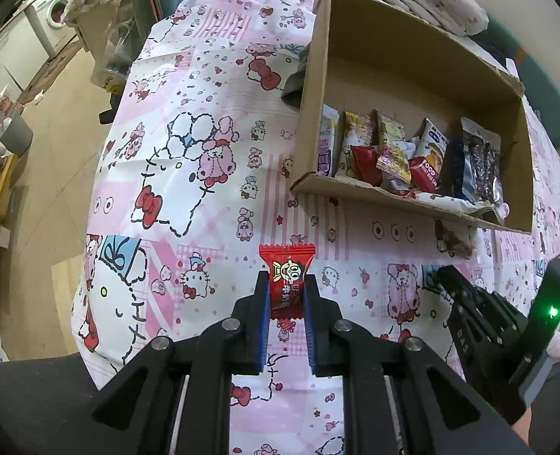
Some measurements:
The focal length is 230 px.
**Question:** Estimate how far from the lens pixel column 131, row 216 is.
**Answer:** 7.5 in

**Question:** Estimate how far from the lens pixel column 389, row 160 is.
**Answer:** 7.2 in

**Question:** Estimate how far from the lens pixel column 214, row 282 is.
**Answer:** 7.2 in

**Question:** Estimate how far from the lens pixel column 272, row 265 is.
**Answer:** 4.5 in

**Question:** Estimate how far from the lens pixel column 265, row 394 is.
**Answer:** 6.4 in

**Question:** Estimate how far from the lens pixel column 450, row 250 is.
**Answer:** 8.9 in

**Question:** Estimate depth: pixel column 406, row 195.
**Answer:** 7.4 in

